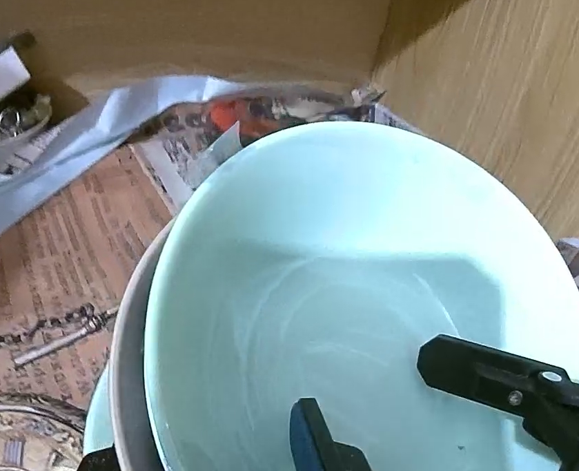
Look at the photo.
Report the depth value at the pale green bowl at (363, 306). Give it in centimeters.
15.2 cm
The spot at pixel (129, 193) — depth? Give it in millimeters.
318 mm
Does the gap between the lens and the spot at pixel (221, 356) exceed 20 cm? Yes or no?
no
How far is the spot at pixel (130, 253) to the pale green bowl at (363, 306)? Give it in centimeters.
17.5 cm
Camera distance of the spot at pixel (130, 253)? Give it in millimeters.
267 mm
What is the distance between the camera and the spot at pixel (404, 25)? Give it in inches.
19.0 in
